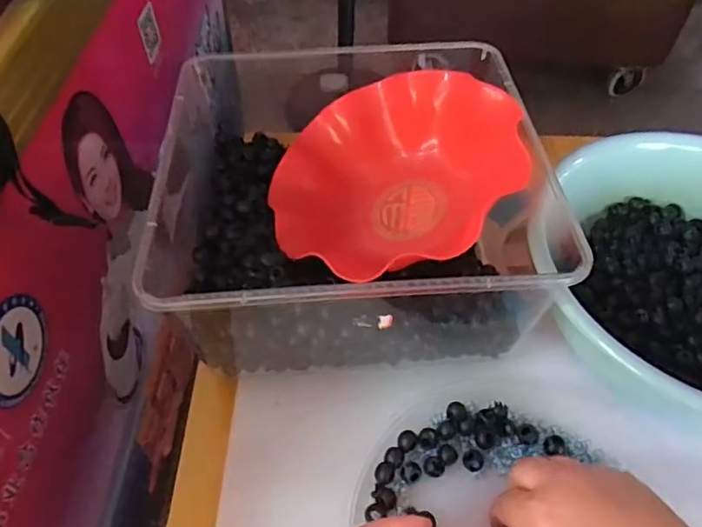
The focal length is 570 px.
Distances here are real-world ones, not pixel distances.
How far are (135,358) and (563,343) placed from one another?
0.52m

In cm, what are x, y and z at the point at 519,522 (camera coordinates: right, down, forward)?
(10.2, 15.7, 34.4)

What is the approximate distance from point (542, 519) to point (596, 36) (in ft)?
5.54

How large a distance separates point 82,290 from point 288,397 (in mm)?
254

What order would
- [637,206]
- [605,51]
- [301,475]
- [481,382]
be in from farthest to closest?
[605,51]
[637,206]
[481,382]
[301,475]

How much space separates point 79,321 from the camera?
571 mm

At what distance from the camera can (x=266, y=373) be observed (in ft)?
1.56

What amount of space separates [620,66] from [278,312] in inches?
64.04

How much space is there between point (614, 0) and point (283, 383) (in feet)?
5.13

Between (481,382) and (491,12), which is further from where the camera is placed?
(491,12)

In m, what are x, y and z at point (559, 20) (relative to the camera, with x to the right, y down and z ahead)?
(0.636, -0.739, 1.726)

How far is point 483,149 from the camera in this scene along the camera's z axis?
1.732 feet

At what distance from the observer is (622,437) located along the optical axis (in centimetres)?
46.8

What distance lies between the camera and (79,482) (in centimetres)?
58.4

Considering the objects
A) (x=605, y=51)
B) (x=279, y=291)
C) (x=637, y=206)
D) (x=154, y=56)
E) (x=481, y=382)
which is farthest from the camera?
(x=605, y=51)

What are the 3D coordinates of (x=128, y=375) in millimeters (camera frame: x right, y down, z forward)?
(-275, 138, 701)

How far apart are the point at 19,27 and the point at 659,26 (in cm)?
158.3

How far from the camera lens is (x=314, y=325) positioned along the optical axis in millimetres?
420

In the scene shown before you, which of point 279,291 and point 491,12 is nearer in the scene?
point 279,291

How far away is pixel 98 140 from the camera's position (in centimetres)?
59.8

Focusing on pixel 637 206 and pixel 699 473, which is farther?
pixel 637 206

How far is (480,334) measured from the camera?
17.48 inches

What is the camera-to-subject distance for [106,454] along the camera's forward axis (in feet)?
2.13
